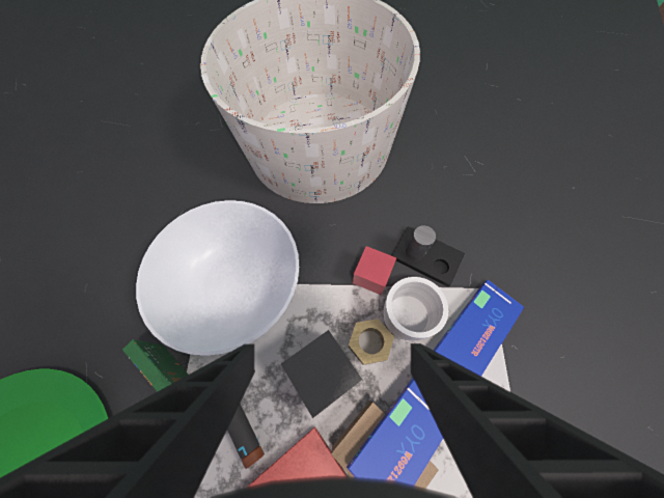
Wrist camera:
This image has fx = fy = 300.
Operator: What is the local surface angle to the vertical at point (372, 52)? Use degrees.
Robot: 5
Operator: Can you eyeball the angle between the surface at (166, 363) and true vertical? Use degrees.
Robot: 0
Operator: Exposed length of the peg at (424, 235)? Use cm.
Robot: 4
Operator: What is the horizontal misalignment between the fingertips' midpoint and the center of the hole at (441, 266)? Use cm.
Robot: 15
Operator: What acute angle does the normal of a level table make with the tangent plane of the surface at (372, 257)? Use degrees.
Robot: 90
